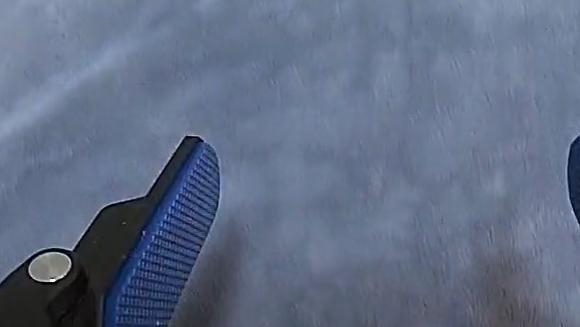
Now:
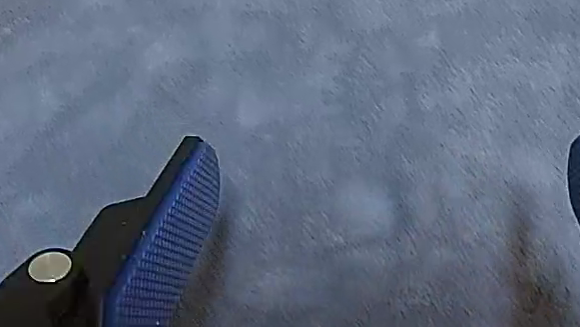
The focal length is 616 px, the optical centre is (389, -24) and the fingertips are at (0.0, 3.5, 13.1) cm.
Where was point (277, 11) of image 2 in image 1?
[347, 153]
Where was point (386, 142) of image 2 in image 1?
[453, 290]
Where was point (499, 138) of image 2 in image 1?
[557, 284]
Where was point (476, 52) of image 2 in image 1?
[539, 199]
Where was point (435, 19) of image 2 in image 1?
[501, 164]
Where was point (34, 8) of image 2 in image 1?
[96, 130]
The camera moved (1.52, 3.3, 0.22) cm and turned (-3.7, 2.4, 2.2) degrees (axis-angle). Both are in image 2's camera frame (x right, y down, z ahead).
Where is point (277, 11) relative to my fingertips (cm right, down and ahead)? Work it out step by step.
Same point in image 1: (347, 153)
Lens distortion: small
With the camera's turn undone = (347, 153) rotated by (3.7, -2.4, -2.2) degrees = (328, 113)
Parallax in y = 113 - 11 = 102 px
Pixels from centre = 113 - (-24) = 137 px
Depth = (focal length × move down - pixels from centre × move ahead) / parallax = (616 × 3.3 - 137 × 0.22) / 102 = (2032.8 - 30.14) / 102 = 2002.66 / 102 = 19.6 cm
Right of the camera = (x - centre x) × depth / focal length = (277 - 389) × 19.6 / 616 = -3.6 cm
Down from the camera = (y - centre y) × depth / focal length = (11 - (-24)) × 19.6 / 616 = 1.1 cm
From the fingertips = (right, down, depth) - fingertips = (-3.6, 1.1, 19.6) - (0.0, 3.5, 13.1) = (-3.6, -2.4, 6.5) cm
Would the fingertips close on that exact spot? no
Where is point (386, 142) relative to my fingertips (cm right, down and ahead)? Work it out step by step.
Same point in image 1: (453, 290)
Lens distortion: too large to triangulate
Estimated depth ≈ 16.2 cm
Right of the camera = (x - centre x) × depth / focal length = (386 - 389) × 16.2 / 616 = -0.1 cm
Down from the camera = (y - centre y) × depth / focal length = (142 - (-24)) × 16.2 / 616 = 4.4 cm
From the fingertips = (right, down, depth) - fingertips = (-0.1, 4.4, 16.2) - (0.0, 3.5, 13.1) = (-0.1, 0.9, 3.1) cm
Would the fingertips close on that exact spot? no
